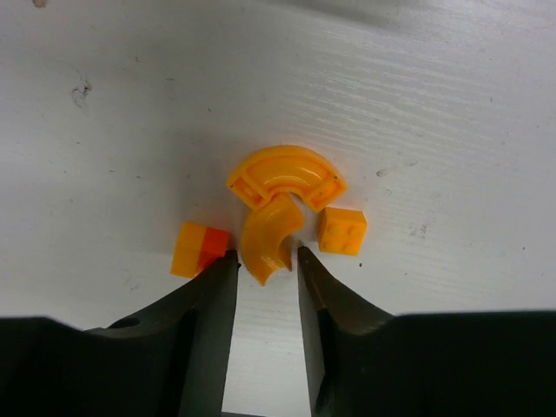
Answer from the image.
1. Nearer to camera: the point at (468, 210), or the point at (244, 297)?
The point at (468, 210).
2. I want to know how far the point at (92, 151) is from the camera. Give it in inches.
5.0 inches.
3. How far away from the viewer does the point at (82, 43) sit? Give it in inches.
4.2 inches.
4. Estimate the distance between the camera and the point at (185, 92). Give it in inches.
4.6 inches.
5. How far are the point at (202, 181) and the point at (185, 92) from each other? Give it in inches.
1.3 inches.
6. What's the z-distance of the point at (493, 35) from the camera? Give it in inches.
4.3 inches.
